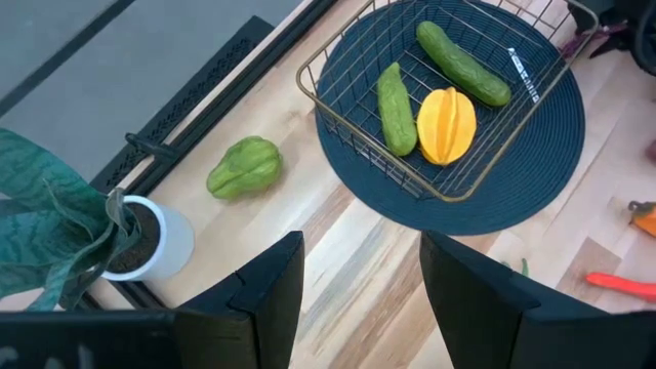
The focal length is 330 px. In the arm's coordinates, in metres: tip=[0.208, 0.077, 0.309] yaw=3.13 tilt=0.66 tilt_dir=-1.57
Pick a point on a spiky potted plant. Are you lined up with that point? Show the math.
Spiky potted plant: at (76, 232)
Where the gripper would land if it went straight down: (343, 283)
Offset right in the image ≈ -0.241 m
Offset up in the image ≈ 0.039 m
Image right, in the arm's axes = (cos(yaw), sin(yaw)) = (cos(3.13), sin(3.13)) = (-1.000, 0.012)
Image up, in the arm's axes = (-sin(yaw), cos(yaw)) = (-0.012, -1.000)
Move = offset right × image right + offset up × image up = -0.241 × (-1.000, 0.012) + 0.039 × (-0.012, -1.000) = (0.241, -0.042) m
Goal = tip + move = (0.208, 0.077) + (0.241, -0.042) = (0.449, 0.035) m
Length of the move = √(0.241² + (-0.042)²) = 0.245 m
Lined up (within 0.02 m)? 0.245 ≥ 0.02, so no
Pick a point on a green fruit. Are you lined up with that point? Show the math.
Green fruit: at (247, 170)
Where the gripper would land if it went straight down: (343, 283)
Offset right in the image ≈ -0.118 m
Offset up in the image ≈ 0.133 m
Image right, in the arm's axes = (cos(yaw), sin(yaw)) = (cos(3.13), sin(3.13)) = (-1.000, 0.012)
Image up, in the arm's axes = (-sin(yaw), cos(yaw)) = (-0.012, -1.000)
Move = offset right × image right + offset up × image up = -0.118 × (-1.000, 0.012) + 0.133 × (-0.012, -1.000) = (0.116, -0.134) m
Goal = tip + move = (0.208, 0.077) + (0.116, -0.134) = (0.324, -0.057) m
Length of the move = √(0.116² + (-0.134)²) = 0.177 m
Lined up (within 0.02 m)? 0.177 ≥ 0.02, so no
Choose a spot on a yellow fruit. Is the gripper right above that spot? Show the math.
Yellow fruit: at (447, 116)
Where the gripper would land if it went straight down: (343, 283)
Offset right in the image ≈ 0.130 m
Offset up in the image ≈ 0.196 m
Image right, in the arm's axes = (cos(yaw), sin(yaw)) = (cos(3.13), sin(3.13)) = (-1.000, 0.012)
Image up, in the arm's axes = (-sin(yaw), cos(yaw)) = (-0.012, -1.000)
Move = offset right × image right + offset up × image up = 0.130 × (-1.000, 0.012) + 0.196 × (-0.012, -1.000) = (-0.132, -0.194) m
Goal = tip + move = (0.208, 0.077) + (-0.132, -0.194) = (0.076, -0.117) m
Length of the move = √((-0.132)² + (-0.194)²) = 0.235 m
Lined up (within 0.02 m)? 0.235 ≥ 0.02, so no
